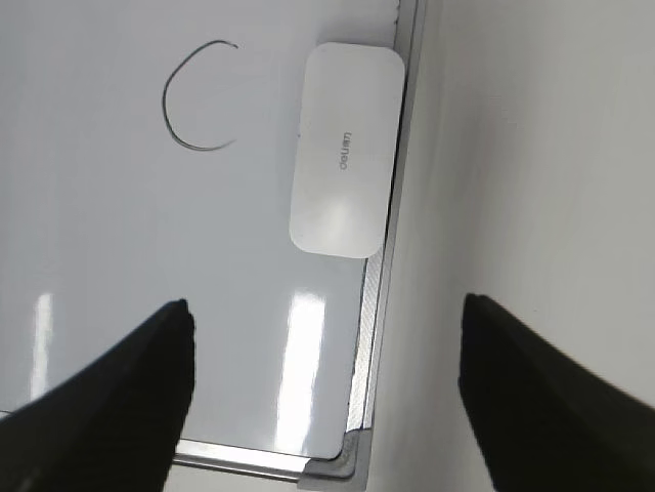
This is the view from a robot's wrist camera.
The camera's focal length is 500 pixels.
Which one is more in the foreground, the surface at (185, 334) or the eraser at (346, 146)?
The surface at (185, 334).

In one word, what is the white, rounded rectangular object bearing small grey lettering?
Eraser

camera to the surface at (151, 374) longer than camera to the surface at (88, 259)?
Nope.

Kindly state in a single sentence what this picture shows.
The picture shows a white eraser resting on a framed whiteboard marked with a dark curved line, with two dark gripper fingers in the foreground.

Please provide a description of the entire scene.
A whiteboard with a metallic frame and a grey corner cap lies on a pale surface. A white eraser rests along its right edge, and a dark curved line is drawn to the left of the eraser. Two dark, blurred gripper fingers intrude from the lower part of the view, and light reflects off the glossy board.

